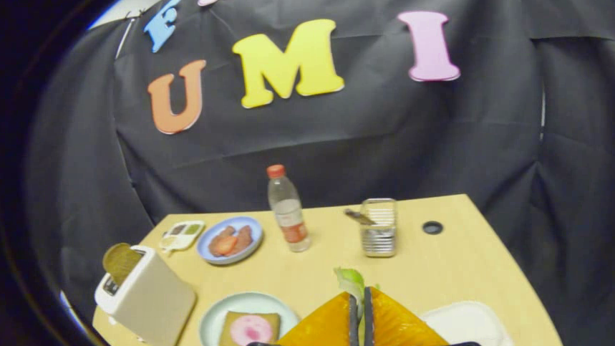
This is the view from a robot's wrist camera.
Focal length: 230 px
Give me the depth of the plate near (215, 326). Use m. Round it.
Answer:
It's about 0.33 m away.
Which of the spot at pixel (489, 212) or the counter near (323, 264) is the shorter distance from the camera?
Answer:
The counter near (323, 264) is closest.
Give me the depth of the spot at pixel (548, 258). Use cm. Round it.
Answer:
Roughly 43 cm from the viewpoint.
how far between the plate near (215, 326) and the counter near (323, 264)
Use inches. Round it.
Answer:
The distance is about 12 in.
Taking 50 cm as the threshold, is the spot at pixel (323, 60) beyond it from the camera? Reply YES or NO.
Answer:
YES
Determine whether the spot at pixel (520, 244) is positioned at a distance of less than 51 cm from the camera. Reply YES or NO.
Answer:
NO
